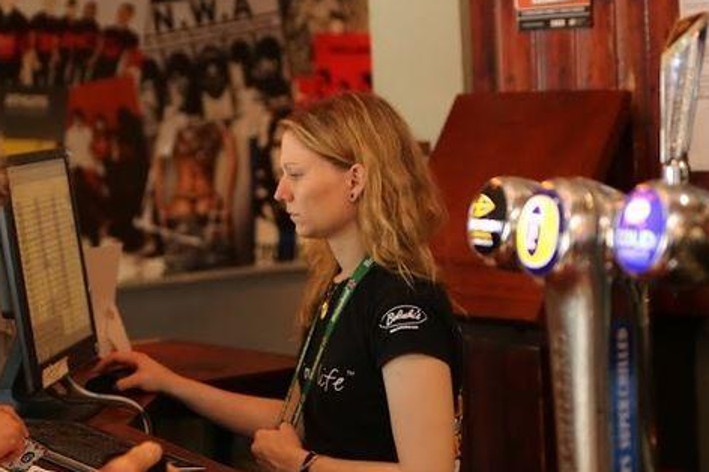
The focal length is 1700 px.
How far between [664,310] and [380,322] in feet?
6.48

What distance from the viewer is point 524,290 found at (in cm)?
440

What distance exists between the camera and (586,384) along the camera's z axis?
173 cm

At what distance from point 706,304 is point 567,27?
87 cm

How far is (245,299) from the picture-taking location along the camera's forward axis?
967 centimetres

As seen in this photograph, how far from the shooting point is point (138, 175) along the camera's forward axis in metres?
9.21

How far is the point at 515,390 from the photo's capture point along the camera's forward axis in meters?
4.47

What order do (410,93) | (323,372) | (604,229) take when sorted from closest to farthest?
(604,229) < (323,372) < (410,93)

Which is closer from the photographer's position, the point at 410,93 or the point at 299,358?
the point at 299,358

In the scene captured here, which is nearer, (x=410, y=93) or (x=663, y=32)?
(x=663, y=32)

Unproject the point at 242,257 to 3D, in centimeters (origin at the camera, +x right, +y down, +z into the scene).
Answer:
(-63, 12, 966)

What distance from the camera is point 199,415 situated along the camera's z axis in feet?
12.0

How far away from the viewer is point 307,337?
3.08m

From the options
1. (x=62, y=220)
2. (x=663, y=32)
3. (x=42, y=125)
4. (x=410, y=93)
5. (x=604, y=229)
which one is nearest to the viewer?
(x=604, y=229)

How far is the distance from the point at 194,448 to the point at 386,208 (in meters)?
1.26

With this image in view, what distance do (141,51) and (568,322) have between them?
7706 millimetres

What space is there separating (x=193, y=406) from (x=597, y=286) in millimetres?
1844

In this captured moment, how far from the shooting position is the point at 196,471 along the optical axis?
2.66 m

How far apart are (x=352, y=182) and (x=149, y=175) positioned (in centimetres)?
638

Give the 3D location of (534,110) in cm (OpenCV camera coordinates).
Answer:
(50, -35, 476)

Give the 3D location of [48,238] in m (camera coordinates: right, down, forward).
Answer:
(-0.62, 0.01, 3.45)

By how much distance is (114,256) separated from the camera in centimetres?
408

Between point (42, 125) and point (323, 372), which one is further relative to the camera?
point (42, 125)
